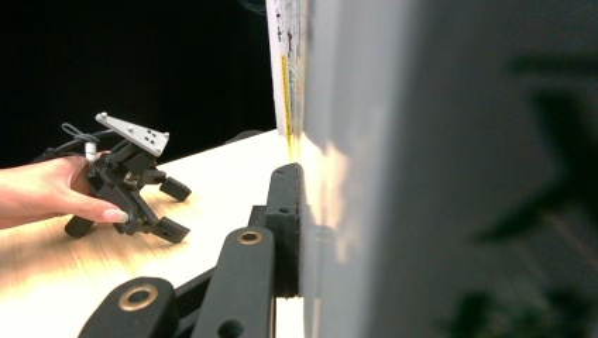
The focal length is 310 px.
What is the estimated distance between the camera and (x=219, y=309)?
60 millimetres

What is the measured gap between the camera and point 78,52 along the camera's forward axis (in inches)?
43.56

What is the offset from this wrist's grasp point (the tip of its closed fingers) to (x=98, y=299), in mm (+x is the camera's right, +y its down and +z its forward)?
(-213, 127, 198)

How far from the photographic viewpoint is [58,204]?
1.014 ft

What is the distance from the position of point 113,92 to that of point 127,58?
14.9 centimetres

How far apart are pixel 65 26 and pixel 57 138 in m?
0.415

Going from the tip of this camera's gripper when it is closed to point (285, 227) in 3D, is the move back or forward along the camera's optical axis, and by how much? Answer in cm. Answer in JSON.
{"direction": "back", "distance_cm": 2.2}

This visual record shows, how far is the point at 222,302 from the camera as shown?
6.2 centimetres

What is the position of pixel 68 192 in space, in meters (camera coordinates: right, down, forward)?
(-0.240, 0.024, 0.318)

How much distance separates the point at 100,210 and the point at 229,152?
0.299 m

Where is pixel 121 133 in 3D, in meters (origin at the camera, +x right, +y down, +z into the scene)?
(-0.194, -0.040, 0.336)

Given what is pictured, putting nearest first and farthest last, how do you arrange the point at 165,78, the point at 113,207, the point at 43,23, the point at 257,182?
the point at 113,207
the point at 257,182
the point at 43,23
the point at 165,78

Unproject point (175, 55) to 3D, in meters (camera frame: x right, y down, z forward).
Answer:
(-0.544, -0.504, 1.355)

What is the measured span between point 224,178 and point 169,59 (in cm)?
105.9

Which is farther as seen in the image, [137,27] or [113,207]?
[137,27]

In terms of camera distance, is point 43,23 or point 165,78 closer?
point 43,23

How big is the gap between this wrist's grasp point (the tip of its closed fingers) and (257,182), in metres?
0.404

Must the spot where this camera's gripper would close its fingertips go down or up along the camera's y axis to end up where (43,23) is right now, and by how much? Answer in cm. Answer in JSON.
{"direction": "up", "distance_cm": 49.0}

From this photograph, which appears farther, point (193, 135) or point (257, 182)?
point (193, 135)

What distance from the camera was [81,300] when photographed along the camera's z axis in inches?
12.13

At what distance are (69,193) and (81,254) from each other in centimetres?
9.1

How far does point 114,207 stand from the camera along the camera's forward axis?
331mm

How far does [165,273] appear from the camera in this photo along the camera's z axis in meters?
0.339

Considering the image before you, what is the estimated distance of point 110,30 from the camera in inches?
45.10

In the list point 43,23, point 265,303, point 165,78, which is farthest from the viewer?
point 165,78

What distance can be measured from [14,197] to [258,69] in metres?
1.497

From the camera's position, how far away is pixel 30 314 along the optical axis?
0.294m
